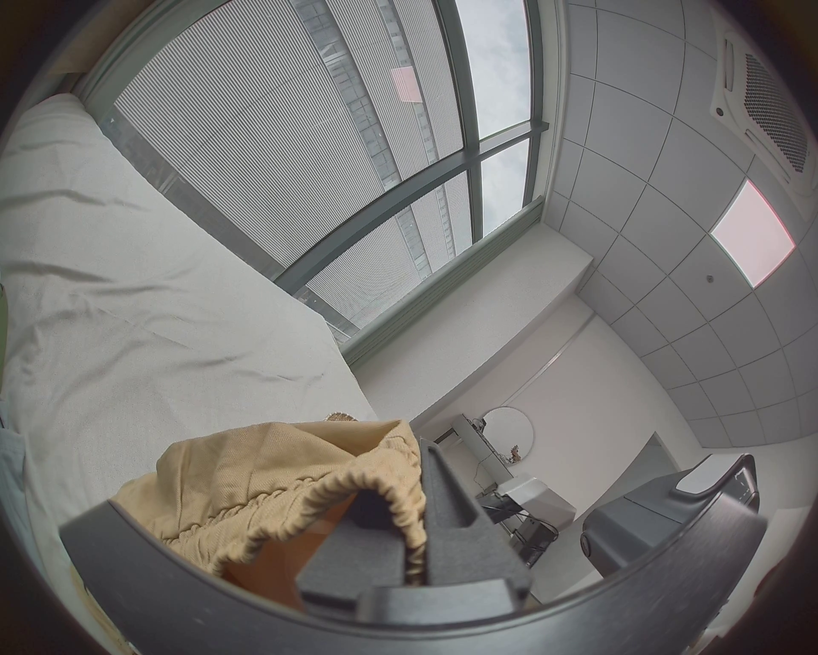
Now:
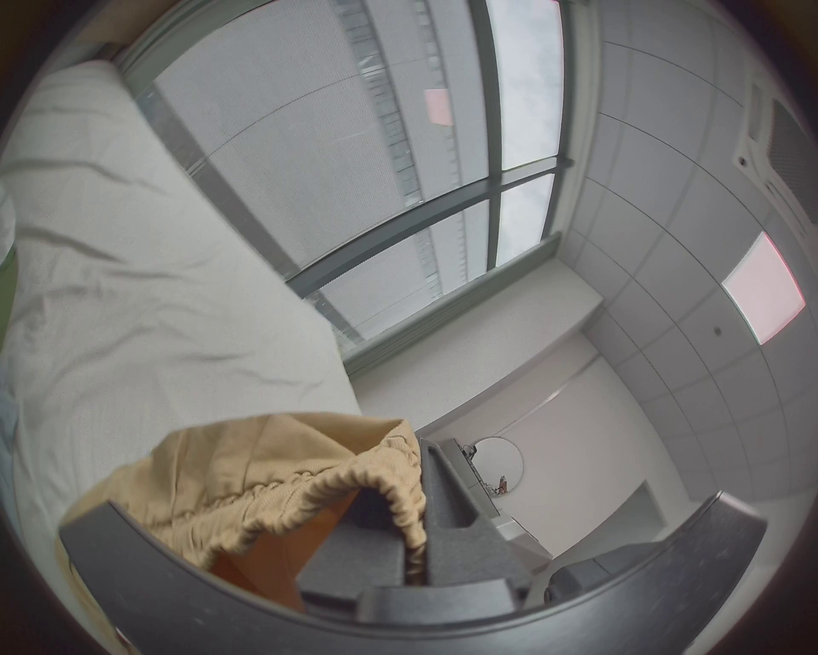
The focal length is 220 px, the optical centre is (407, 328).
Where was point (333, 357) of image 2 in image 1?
[331, 348]
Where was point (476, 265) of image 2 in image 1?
[462, 240]
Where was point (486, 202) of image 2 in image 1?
[464, 174]
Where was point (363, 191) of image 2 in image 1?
[338, 179]
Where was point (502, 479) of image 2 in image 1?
[515, 448]
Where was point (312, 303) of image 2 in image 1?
[302, 300]
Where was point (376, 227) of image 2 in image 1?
[356, 213]
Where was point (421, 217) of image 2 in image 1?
[399, 197]
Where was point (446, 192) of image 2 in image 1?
[422, 169]
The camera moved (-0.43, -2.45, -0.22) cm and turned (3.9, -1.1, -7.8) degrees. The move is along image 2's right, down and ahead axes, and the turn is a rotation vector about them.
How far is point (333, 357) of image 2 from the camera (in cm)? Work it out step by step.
Same point in image 1: (331, 348)
Lens distortion: small
Without the rotation = (331, 348) rotated by (-3.9, 1.1, 7.8) degrees = (332, 353)
Disparity in y = 353 − 357 = -4 px, too small to triangulate
Estimated depth ≈ 129.3 cm
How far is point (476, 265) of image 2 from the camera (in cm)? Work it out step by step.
Same point in image 1: (462, 240)
Lens distortion: small
Without the rotation = (462, 240) rotated by (-3.9, 1.1, 7.8) degrees = (475, 265)
Disparity in x = 475 − 476 = -1 px, too small to triangulate
Estimated depth ≈ 201.4 cm
